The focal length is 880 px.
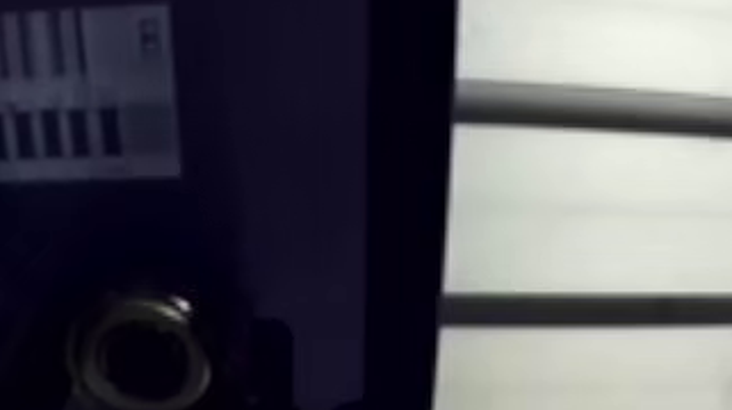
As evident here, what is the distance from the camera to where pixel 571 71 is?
0.580ft

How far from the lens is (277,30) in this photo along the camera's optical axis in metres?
0.162

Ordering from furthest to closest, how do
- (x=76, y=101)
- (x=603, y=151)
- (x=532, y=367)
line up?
(x=532, y=367) > (x=603, y=151) > (x=76, y=101)

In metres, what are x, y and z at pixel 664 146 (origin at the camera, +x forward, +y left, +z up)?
(0.186, -0.066, 0.013)

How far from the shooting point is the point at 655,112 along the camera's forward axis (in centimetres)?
18.6

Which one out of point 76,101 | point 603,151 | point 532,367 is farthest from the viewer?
point 532,367

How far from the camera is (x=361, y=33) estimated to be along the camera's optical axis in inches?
6.42

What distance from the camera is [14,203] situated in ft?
0.567

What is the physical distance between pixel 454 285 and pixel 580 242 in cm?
3.0

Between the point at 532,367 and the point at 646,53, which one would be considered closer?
the point at 646,53

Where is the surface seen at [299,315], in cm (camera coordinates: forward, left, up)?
(18.9, 1.4, -2.4)

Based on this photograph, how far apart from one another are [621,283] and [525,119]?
0.156ft

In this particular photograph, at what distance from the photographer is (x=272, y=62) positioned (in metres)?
0.165

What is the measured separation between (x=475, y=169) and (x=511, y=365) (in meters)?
0.053

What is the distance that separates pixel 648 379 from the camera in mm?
213

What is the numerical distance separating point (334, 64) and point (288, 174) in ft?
0.080

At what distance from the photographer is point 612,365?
21.1cm

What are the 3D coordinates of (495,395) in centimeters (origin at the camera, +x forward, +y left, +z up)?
(21.2, -3.2, -4.7)

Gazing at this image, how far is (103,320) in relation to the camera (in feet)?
0.542

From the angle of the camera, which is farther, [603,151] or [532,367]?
[532,367]

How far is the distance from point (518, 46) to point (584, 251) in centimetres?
5.1

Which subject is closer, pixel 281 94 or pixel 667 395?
pixel 281 94
